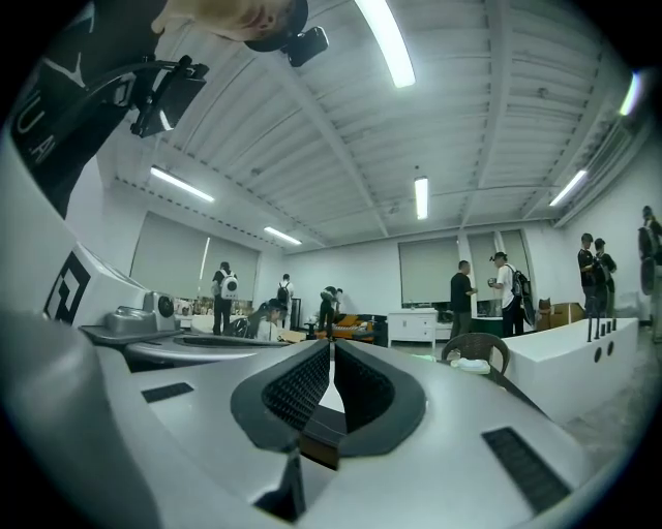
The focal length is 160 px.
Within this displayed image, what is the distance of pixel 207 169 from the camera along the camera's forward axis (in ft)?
6.166

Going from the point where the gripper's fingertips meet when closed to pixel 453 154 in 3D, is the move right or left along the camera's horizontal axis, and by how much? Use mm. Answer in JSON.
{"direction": "right", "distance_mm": 1708}

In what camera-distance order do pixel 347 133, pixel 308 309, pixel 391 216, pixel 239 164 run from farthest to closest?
pixel 308 309 > pixel 391 216 > pixel 239 164 > pixel 347 133

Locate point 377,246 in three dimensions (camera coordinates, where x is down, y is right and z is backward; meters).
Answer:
(-0.527, 1.272, -4.258)

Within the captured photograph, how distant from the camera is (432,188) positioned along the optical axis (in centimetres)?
232.9

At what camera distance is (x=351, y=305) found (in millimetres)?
4201

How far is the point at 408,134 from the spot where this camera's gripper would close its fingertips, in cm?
233.0

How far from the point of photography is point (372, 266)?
4189 mm

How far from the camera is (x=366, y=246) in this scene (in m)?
4.392

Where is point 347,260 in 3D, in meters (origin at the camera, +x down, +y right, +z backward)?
(-0.127, 0.452, -4.547)

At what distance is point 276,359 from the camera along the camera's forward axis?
7.5cm

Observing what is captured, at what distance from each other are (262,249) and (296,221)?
6.641 ft

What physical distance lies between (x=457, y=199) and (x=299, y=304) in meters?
4.936

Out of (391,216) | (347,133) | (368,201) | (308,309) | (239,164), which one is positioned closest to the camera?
(347,133)

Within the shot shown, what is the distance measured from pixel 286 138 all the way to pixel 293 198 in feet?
4.276

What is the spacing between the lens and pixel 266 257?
5113 millimetres

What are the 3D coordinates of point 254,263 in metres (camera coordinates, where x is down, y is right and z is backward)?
(-0.041, -2.533, -4.865)

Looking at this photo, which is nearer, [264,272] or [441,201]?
[441,201]

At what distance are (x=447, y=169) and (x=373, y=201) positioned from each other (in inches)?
53.32

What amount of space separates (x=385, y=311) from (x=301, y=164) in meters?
3.655

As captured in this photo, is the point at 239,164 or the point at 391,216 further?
the point at 391,216

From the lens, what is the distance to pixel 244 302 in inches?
174.89

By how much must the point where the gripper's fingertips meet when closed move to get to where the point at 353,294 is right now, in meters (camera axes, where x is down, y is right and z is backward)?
(0.771, 0.604, -4.136)

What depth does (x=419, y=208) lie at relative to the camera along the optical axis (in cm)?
241.8

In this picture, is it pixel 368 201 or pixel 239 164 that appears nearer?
pixel 239 164

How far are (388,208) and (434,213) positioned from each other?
3.739 ft

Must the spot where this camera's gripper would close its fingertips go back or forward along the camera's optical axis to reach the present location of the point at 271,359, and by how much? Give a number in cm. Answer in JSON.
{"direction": "back", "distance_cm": 3.2}
